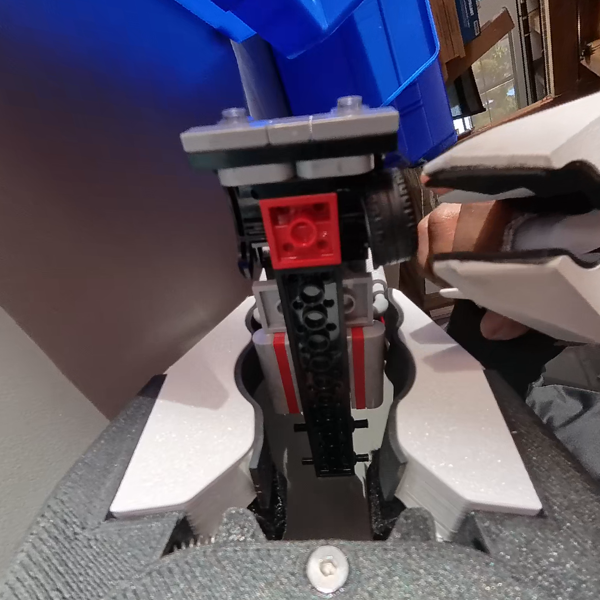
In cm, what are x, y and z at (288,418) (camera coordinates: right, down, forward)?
(-0.5, 5.9, 16.4)

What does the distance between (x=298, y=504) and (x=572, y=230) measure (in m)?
0.17

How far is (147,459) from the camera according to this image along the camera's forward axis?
0.229 ft

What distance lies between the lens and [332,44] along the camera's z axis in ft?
0.79

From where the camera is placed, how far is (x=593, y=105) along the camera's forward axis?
0.09 meters

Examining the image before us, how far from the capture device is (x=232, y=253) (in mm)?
168

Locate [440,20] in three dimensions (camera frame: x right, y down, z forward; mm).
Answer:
(486, -928, 1244)

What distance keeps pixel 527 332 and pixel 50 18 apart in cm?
21.3

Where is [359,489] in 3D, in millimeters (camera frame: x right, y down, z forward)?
(39, 124, 211)

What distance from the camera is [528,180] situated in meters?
0.08

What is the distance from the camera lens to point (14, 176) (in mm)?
99

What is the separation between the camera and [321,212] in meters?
0.07

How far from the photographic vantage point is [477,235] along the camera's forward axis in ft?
0.50

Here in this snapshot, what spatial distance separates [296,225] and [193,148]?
0.079 ft

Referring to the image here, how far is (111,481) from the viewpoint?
0.217 ft
